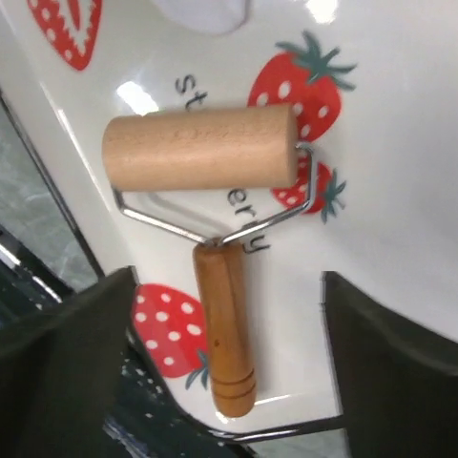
Describe the brown wooden roller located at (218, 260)'s position with the gripper's fingertips as the reference point: three values x, y, z in meters, camera axes x right, y down, z forward.
[-0.007, -0.001, 0.077]
